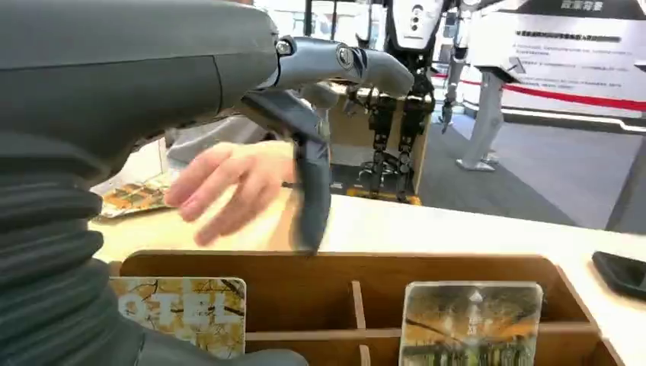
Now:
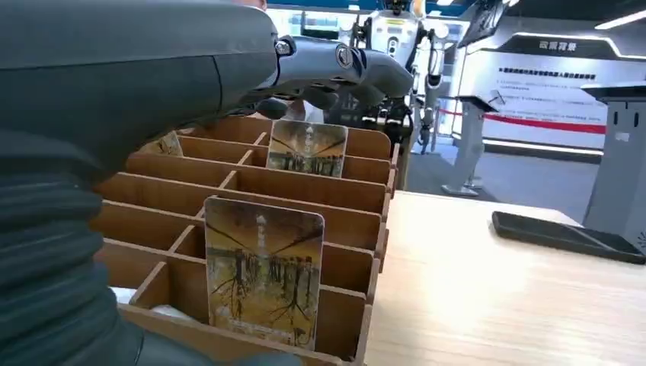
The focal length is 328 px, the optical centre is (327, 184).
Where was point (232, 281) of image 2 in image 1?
out of view
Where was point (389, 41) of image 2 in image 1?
[413, 10]
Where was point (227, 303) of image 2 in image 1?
out of view
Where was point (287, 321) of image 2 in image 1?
out of view
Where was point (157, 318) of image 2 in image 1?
out of view
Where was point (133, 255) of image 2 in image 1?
out of view
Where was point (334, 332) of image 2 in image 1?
out of view
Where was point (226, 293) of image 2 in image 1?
out of view
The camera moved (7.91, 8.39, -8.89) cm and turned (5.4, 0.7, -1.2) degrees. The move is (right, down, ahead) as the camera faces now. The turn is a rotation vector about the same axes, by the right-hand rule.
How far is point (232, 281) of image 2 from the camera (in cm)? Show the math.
Same point in image 1: out of view, so can't triangulate
Depth ≈ 14.5 cm
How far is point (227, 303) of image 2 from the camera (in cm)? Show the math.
Same point in image 1: out of view, so can't triangulate
Depth ≈ 14.8 cm
